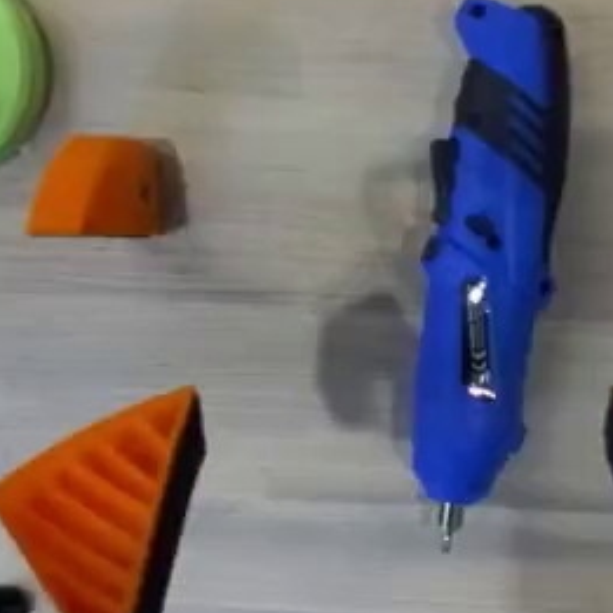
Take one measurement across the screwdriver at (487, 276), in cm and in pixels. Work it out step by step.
Physical size ~ 5.2 cm
Opposite edges: (424, 269), (550, 283)
Apparent size = sqrt((550 - 424)**2 + (283 - 269)**2) = 127 px
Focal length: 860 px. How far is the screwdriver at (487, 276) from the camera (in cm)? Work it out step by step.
Depth = focal length * physical size / apparent size = 860 * 5.2 / 127 = 35.2 cm
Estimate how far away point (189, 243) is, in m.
0.382
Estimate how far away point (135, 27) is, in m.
0.367
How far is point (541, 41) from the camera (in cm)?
32.8
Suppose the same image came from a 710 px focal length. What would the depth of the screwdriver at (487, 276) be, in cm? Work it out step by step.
Depth = focal length * physical size / apparent size = 710 * 5.2 / 127 = 29.1 cm
